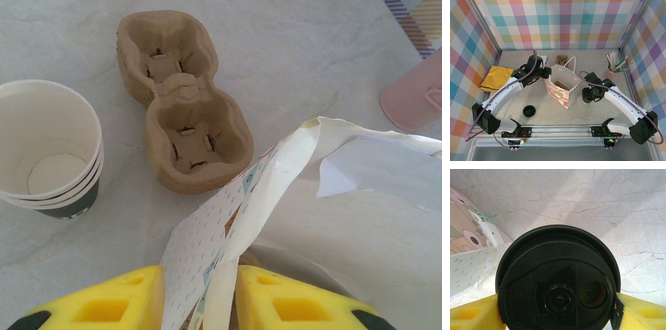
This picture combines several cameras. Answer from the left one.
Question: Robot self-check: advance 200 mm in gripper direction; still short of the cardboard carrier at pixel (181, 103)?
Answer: yes

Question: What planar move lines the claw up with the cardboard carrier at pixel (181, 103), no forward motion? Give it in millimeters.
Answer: left 18; up 1

